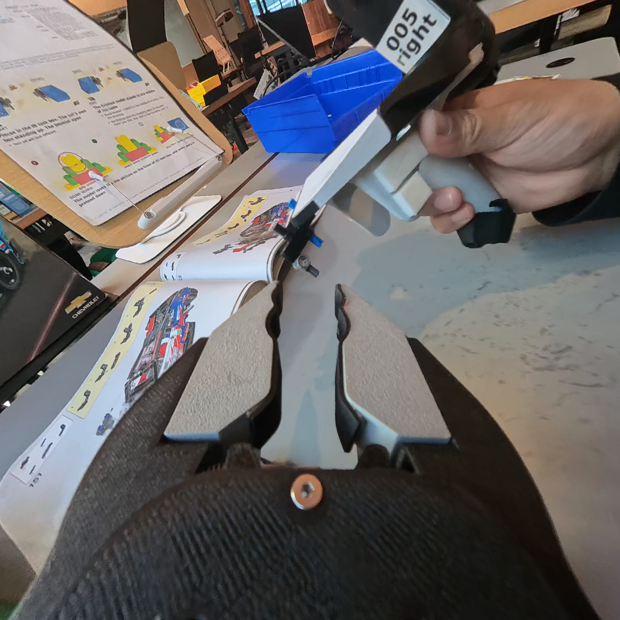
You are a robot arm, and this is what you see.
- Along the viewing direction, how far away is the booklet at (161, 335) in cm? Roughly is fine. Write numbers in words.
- Twenty-seven centimetres
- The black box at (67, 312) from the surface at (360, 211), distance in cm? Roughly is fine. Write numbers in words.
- Forty-eight centimetres
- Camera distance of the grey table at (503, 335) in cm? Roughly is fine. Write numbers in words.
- Eighteen centimetres
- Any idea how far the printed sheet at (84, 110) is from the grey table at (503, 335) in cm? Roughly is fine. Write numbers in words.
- Sixty-two centimetres
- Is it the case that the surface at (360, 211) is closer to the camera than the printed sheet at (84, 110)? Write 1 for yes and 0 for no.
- 1
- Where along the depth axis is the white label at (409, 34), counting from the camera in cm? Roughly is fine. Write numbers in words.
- Seventeen centimetres
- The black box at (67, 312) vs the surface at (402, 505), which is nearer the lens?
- The surface at (402, 505)
